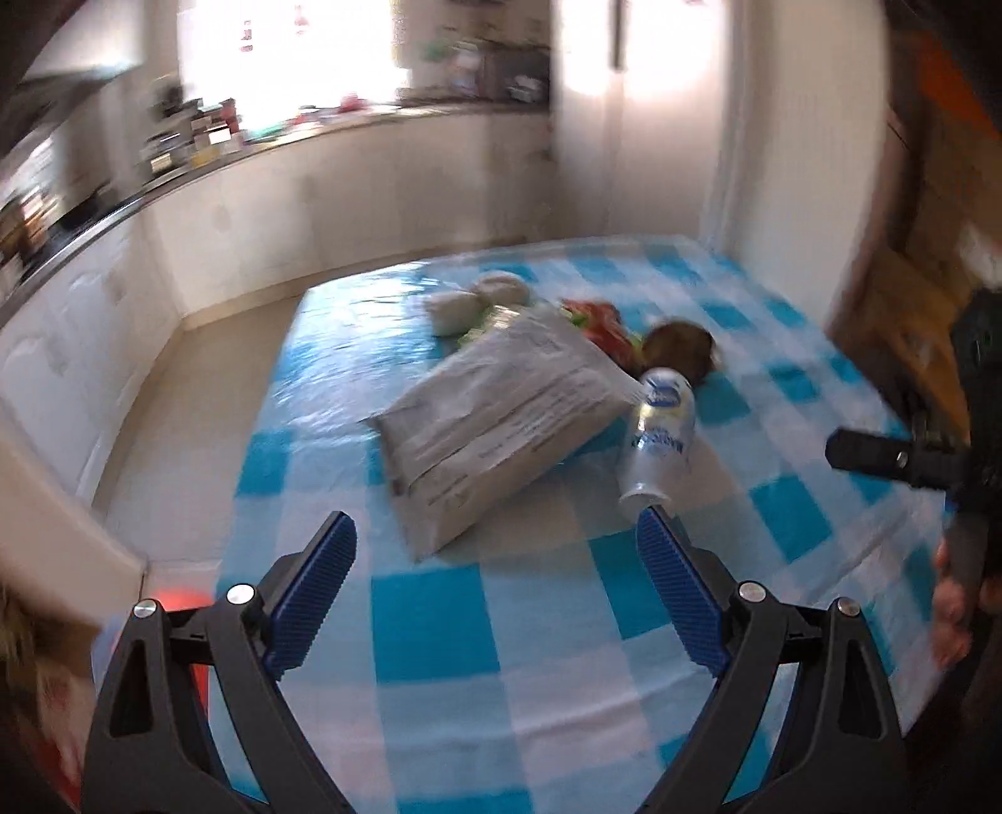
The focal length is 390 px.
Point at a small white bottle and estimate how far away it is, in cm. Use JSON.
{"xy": [662, 425], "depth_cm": 18.9}
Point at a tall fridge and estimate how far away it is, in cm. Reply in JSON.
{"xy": [607, 128], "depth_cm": 83.5}
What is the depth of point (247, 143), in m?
1.257
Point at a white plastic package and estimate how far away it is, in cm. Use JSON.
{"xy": [509, 405], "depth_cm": 20.4}
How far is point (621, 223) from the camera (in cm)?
93.5
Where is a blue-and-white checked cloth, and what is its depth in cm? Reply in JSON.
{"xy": [520, 671], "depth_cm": 13.9}
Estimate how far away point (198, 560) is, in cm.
70.9
